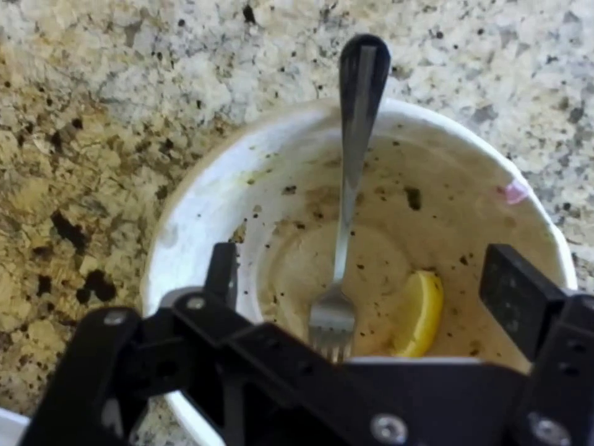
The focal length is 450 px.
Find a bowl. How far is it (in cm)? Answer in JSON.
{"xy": [445, 200], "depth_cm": 24.3}
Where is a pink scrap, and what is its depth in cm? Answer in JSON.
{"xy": [514, 191], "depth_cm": 20.0}
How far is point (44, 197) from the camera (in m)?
0.298
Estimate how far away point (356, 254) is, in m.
0.271
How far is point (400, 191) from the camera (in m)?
0.256
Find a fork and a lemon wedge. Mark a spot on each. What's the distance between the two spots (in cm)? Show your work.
Fork: at (365, 54), depth ≈ 18.6 cm
Lemon wedge: at (418, 313), depth ≈ 25.2 cm
Difference in the image plane ≈ 12.7 cm
Depth difference = 25.2 - 18.6 = 6.6 cm
Straight-line distance = √(difference in the image plane² + depth difference²) = √(12.7² + 6.6²) = 14.3 cm
